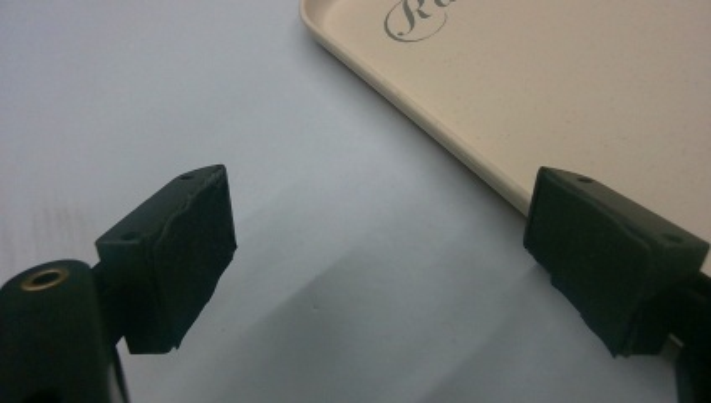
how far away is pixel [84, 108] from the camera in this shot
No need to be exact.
Approximately 7 inches

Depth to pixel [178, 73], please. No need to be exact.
Approximately 7 inches

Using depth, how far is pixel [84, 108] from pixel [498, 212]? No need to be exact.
Approximately 8 inches

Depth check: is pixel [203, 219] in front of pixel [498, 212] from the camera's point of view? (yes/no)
Yes

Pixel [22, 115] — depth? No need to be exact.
Approximately 8 inches

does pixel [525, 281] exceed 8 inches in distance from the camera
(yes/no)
No

